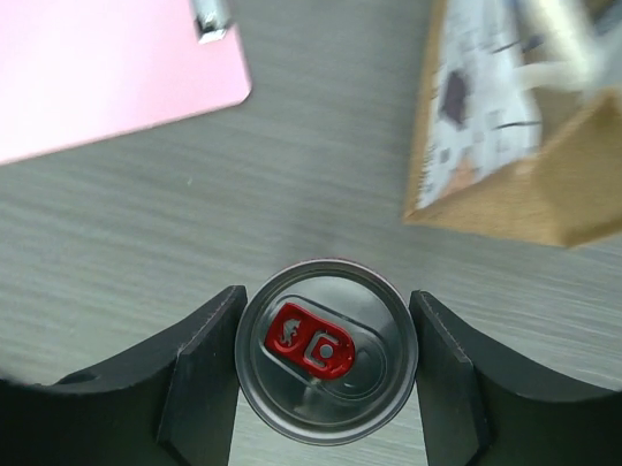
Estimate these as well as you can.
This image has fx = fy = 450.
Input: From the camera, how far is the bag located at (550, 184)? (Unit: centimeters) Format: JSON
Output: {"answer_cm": 29.9}
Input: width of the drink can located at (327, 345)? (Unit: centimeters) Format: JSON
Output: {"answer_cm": 4.9}
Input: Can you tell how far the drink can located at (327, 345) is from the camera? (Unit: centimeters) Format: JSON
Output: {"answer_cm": 12.1}
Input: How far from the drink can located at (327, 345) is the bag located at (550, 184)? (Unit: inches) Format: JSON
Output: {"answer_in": 9.4}
